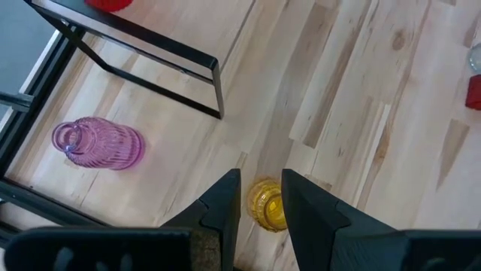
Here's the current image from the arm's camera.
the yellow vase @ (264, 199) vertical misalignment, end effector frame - Down by 9.8 cm.
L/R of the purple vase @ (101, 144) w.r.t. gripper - Left.
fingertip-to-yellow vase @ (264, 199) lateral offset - Right by 1.4 cm.
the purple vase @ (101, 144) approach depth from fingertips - 15.6 cm.
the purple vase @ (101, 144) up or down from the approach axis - Down.
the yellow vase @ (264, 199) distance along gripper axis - 12.9 cm.
